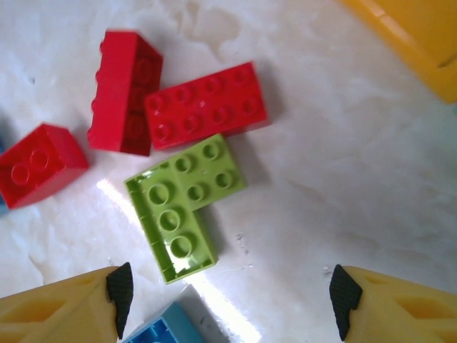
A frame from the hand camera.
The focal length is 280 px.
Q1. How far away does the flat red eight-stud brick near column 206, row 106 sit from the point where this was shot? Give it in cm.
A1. 14.7 cm

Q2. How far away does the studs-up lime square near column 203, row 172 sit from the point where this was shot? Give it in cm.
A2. 14.7 cm

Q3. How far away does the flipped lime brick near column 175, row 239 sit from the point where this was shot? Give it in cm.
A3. 16.0 cm

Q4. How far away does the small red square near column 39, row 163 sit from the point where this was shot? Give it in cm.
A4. 16.6 cm

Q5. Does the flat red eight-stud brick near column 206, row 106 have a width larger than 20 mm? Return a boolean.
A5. true

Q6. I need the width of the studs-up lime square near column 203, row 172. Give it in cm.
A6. 3.1 cm

